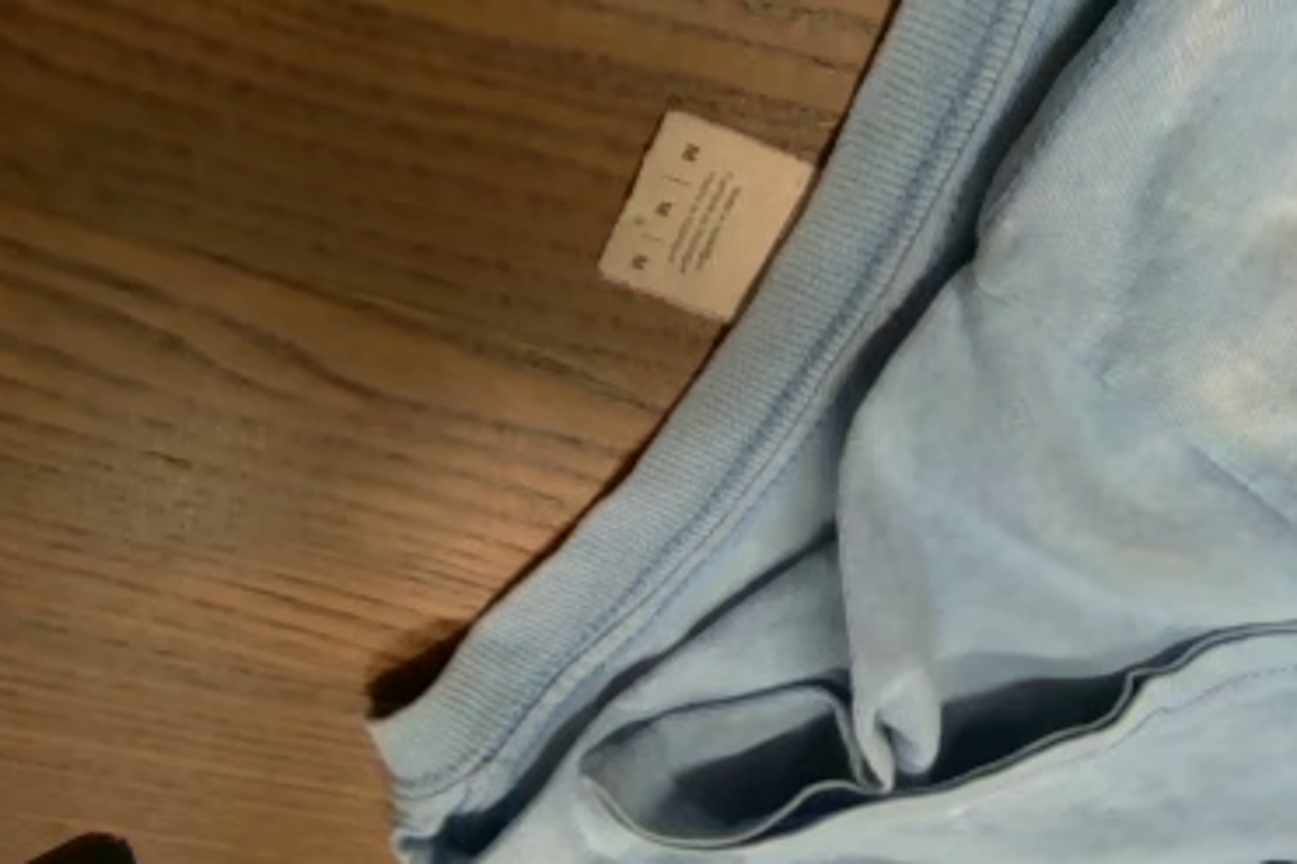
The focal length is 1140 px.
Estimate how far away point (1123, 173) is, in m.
0.160
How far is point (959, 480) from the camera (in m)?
0.182
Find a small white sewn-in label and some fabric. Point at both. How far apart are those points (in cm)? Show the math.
Small white sewn-in label: pixel (714, 197), depth ≈ 16.3 cm
Fabric: pixel (1197, 533), depth ≈ 19.5 cm
Difference across the image ≈ 9.7 cm
Depth difference = 19.5 − 16.3 = 3.2 cm
Straight-line distance = √(difference across the image² + depth difference²) = √(9.7² + 3.2²) = 10.2 cm
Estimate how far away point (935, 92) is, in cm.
15.7
